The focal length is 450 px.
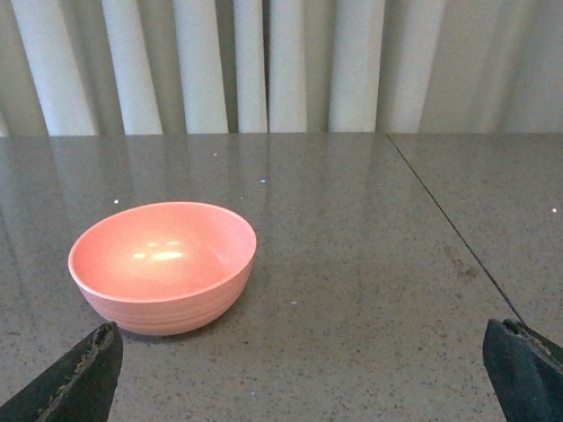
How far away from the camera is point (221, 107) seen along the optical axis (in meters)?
0.716

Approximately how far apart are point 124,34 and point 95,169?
20.8 cm

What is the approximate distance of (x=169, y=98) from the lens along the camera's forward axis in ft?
2.370

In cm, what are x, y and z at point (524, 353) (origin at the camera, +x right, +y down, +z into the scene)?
(4.7, 2.8, 8.9)

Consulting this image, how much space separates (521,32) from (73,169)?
2.238 feet

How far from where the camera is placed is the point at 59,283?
37.4 cm

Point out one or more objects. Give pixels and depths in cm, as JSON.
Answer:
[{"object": "bowl", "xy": [164, 265], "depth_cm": 38.7}]

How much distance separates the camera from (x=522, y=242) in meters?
0.450

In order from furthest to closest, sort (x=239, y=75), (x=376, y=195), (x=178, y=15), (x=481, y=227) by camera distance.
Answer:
1. (x=239, y=75)
2. (x=178, y=15)
3. (x=376, y=195)
4. (x=481, y=227)

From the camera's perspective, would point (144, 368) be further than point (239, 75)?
No

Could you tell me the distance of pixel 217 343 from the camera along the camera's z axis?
31.7 cm

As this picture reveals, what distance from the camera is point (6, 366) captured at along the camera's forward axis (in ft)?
0.948

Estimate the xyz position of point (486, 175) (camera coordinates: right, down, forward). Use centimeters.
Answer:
(26.4, -4.5, 59.8)

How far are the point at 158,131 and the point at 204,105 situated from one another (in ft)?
0.306

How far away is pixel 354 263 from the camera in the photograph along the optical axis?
0.411 m

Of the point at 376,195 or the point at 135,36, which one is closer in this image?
the point at 376,195

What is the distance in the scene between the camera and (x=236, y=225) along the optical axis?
0.364m

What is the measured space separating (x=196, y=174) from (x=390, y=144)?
0.300 metres
